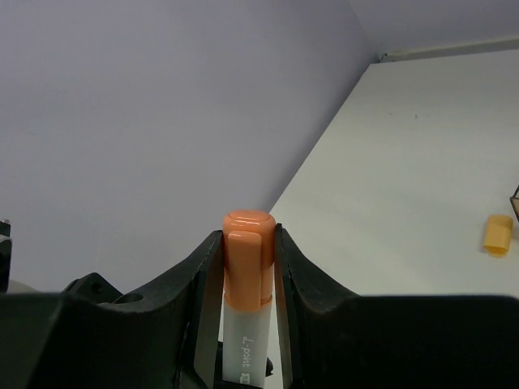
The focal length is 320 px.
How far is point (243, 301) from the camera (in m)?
0.15
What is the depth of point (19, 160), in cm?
43.1
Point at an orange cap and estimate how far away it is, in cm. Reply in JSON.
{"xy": [249, 230], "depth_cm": 13.7}
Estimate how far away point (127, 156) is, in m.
0.50
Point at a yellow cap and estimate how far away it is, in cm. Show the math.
Location: (498, 234)
Edges: (493, 256), (502, 215)
Span in the image = √((502 - 493)² + (256 - 215)²) = 42 px
Physical span ≈ 4.6 cm
Depth = focal length × physical span / span in the image = 320 × 4.6 / 42 = 35.0 cm
